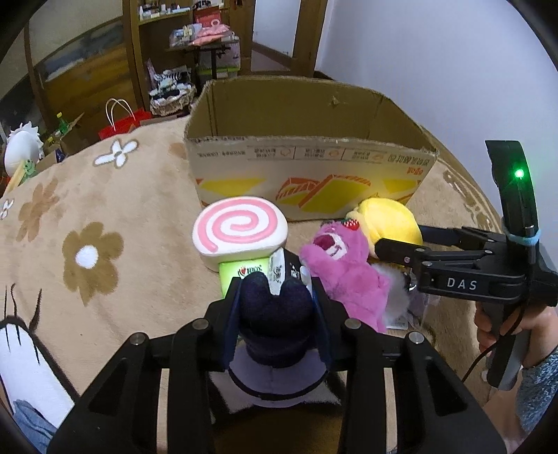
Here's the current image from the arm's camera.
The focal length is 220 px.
Q: Please verify whether the lens is less than 100mm from pixel column 369, row 191.
A: No.
Q: Along the viewing direction, how far away is pixel column 261, row 116? Answer in a sentence.
A: It's 262mm away.
Q: Estimate depth: pixel column 164, row 256. Tell me briefly.
A: Roughly 200mm from the viewpoint.
Q: distance camera pixel column 216, row 200
Tell me briefly.
A: Depth: 191mm.
